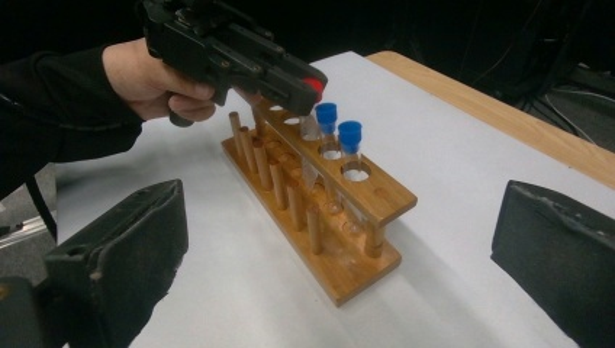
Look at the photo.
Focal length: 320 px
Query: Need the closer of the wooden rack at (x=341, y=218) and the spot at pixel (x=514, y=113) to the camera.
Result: wooden rack at (x=341, y=218)
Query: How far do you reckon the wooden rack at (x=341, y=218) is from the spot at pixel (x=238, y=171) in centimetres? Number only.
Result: 13.8
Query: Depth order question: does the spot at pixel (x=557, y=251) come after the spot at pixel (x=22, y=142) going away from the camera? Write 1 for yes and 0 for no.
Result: 0
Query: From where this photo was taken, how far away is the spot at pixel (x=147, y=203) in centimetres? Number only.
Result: 7.4
